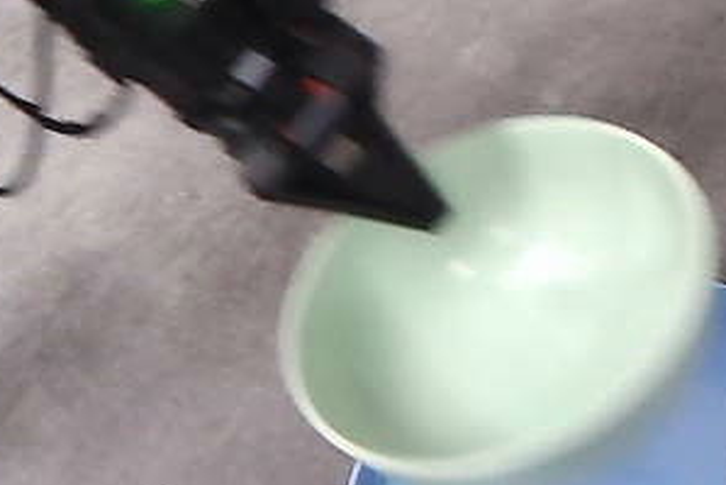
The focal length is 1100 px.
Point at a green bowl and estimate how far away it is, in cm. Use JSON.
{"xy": [468, 354], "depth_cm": 38.1}
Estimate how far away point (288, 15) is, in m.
0.328
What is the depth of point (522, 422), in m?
0.360
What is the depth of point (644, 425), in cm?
31.3
